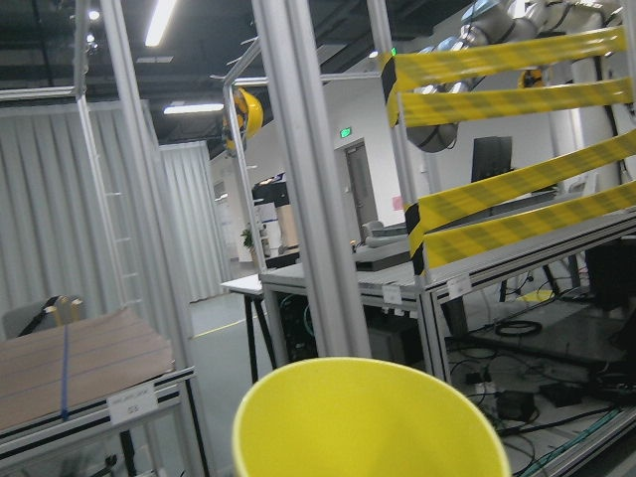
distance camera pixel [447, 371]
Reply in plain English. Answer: Looks like 4.0 ft.
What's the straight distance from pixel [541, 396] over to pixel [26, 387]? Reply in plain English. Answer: About 6.0 ft, straight-line.
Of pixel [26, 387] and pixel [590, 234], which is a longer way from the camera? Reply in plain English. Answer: Pixel [590, 234] is further away.
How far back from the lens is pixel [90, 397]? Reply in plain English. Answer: It's roughly 2.7 ft from the lens.
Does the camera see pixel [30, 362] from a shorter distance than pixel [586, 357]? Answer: yep
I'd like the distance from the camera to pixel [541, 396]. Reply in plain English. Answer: Somewhere near 6.3 ft.
